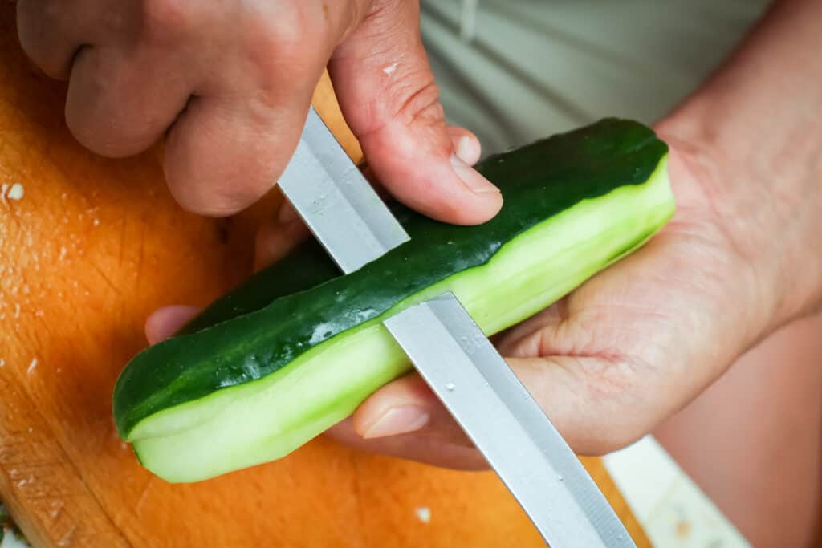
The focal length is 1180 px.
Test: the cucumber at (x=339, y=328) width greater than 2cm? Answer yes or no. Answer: Yes.
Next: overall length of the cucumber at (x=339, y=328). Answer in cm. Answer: Approximately 15.5cm.
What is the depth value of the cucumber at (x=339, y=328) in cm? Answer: Approximately 29.2cm.
